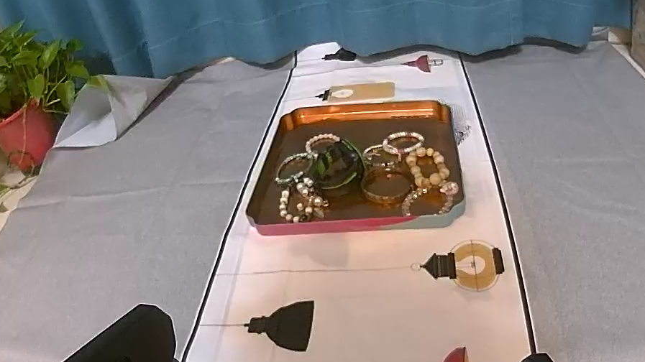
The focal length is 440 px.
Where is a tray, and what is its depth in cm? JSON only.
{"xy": [363, 123], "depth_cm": 64.1}
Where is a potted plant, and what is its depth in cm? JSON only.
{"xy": [3, 90], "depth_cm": 61.9}
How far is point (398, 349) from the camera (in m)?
0.373
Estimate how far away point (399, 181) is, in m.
0.526
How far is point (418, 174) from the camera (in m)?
0.521
